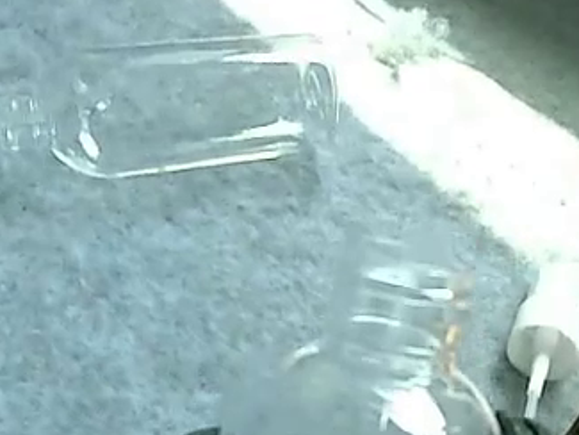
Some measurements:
The spot at pixel 389,16 is at a depth of 393 millimeters.
The depth of the spot at pixel 284,154 is 313 millimeters.
Looking at the spot at pixel 243,291 and the spot at pixel 148,73, the camera sits closer to the spot at pixel 243,291.
From the camera's viewpoint, the closer of the spot at pixel 50,36 and the spot at pixel 2,229 is the spot at pixel 2,229.
In camera coordinates, the spot at pixel 244,45 has a depth of 361 millimeters.
The spot at pixel 2,229 lies at a distance from the spot at pixel 243,291 of about 79 millimeters.
As the crow flies, the spot at pixel 284,154 to the spot at pixel 50,36 is 111 millimeters.
